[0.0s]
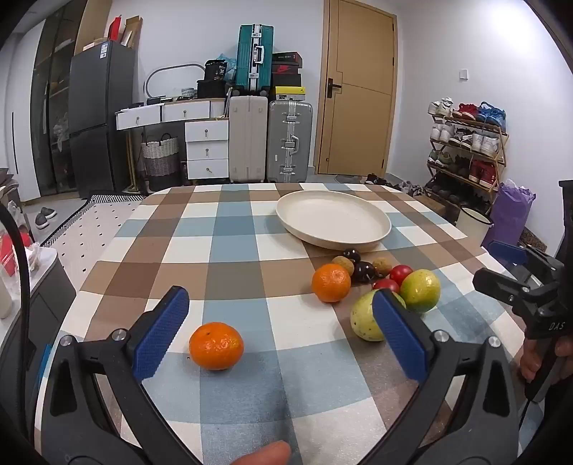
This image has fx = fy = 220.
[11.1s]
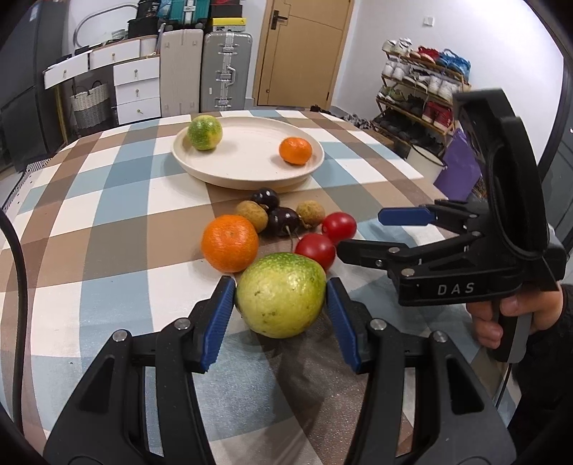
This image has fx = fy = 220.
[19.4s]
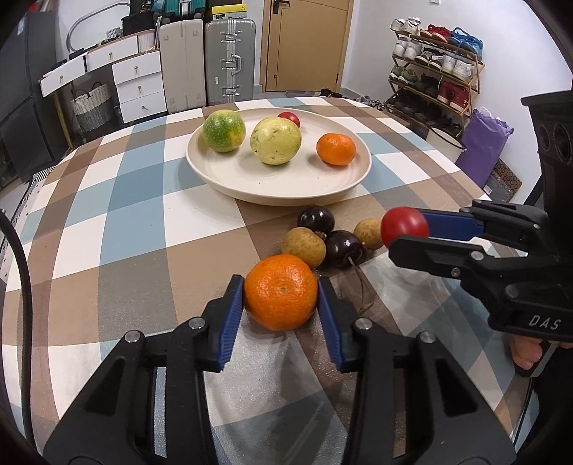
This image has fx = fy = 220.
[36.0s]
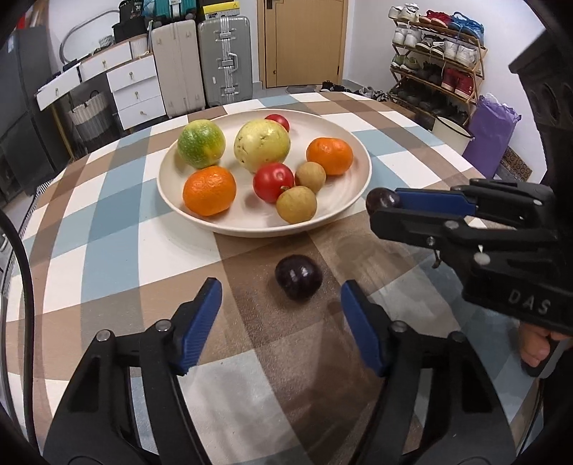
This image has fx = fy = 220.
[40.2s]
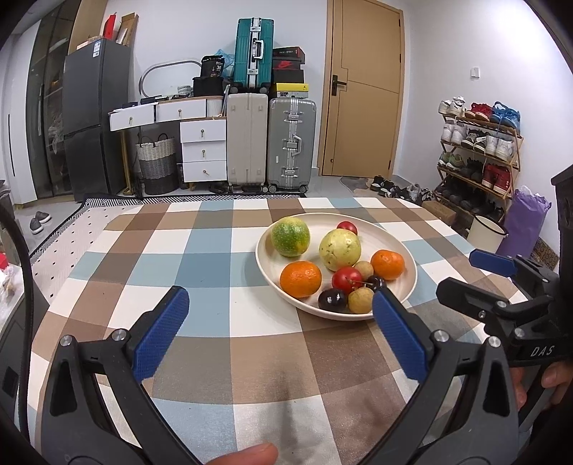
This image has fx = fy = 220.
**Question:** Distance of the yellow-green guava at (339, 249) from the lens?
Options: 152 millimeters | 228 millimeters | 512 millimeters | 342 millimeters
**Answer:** 228 millimeters

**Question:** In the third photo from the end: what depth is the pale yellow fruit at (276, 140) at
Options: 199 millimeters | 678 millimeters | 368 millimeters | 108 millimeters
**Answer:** 199 millimeters

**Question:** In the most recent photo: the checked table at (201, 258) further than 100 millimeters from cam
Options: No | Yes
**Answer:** Yes

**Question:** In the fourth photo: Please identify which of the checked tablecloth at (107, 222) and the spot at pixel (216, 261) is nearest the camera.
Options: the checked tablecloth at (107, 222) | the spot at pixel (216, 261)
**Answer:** the spot at pixel (216, 261)

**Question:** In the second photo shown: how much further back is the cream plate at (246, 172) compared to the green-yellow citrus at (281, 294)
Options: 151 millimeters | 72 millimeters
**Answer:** 151 millimeters

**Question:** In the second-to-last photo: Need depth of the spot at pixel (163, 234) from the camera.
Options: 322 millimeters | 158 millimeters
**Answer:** 158 millimeters

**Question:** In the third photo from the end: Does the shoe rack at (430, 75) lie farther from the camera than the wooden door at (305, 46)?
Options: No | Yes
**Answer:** No

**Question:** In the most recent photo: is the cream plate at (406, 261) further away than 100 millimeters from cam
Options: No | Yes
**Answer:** Yes

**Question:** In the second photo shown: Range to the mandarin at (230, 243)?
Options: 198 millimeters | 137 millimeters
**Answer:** 137 millimeters

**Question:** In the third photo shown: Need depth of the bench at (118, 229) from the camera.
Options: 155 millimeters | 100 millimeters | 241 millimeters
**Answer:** 155 millimeters

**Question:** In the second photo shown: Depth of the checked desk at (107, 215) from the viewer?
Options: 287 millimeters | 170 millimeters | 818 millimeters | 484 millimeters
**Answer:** 170 millimeters

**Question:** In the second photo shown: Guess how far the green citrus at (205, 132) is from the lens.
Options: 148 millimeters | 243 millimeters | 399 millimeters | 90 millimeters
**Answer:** 243 millimeters

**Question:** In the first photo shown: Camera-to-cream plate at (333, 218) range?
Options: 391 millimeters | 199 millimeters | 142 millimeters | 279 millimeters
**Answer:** 391 millimeters

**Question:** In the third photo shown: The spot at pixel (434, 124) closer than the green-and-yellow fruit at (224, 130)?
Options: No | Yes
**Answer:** No

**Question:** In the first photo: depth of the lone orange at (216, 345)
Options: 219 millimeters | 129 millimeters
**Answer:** 129 millimeters

